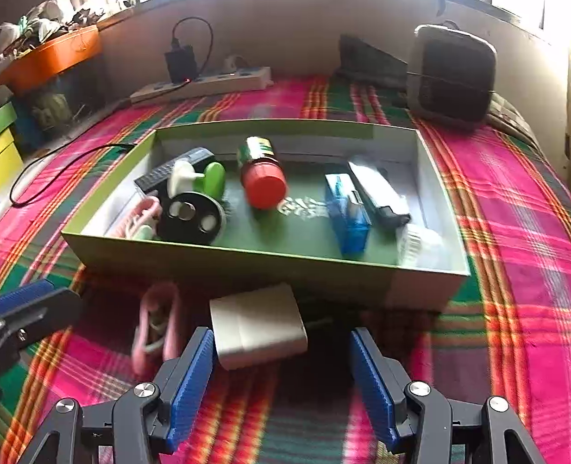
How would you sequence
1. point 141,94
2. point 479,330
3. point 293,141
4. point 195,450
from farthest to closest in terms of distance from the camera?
point 141,94
point 293,141
point 479,330
point 195,450

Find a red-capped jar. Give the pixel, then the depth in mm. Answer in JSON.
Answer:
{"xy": [264, 173], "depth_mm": 179}

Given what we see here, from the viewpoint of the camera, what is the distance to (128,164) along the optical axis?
21.4 cm

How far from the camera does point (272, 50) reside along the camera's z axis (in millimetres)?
456

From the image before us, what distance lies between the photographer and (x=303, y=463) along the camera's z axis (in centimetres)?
8.9

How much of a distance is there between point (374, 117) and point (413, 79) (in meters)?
0.077

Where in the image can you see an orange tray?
(48, 55)

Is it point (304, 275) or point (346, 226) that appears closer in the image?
point (304, 275)

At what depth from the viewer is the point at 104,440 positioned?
5.3 cm

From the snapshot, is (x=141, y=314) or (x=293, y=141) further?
(x=293, y=141)

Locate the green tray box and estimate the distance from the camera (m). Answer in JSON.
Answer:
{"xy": [261, 270], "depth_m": 0.131}

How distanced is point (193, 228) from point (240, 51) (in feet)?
1.506

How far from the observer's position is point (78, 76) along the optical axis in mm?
421

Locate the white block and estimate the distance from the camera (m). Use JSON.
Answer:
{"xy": [258, 331], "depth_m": 0.113}

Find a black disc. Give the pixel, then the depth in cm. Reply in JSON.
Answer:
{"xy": [190, 219], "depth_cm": 16.8}

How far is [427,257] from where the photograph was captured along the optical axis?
13.3cm

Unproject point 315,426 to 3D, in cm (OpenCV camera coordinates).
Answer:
(1.4, 8.3, 10.1)

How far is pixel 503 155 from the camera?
0.267m

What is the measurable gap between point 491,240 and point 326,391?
0.160 meters

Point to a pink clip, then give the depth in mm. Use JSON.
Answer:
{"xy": [155, 326], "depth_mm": 124}

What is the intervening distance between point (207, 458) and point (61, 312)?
0.313 ft

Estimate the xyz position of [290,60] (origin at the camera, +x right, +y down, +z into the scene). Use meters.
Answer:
(0.010, -0.325, 0.468)

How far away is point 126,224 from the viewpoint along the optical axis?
175mm
